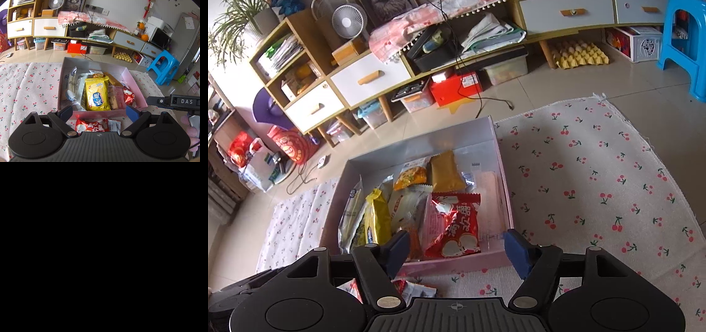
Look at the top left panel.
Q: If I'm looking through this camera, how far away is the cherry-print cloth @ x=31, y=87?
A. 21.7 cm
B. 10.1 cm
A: A
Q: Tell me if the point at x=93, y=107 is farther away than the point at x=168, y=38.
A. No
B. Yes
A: A
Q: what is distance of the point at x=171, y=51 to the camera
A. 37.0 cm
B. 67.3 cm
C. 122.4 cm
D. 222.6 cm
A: C
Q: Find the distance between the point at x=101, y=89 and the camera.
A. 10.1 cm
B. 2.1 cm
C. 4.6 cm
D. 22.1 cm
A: D
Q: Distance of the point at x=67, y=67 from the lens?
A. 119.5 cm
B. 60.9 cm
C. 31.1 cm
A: C
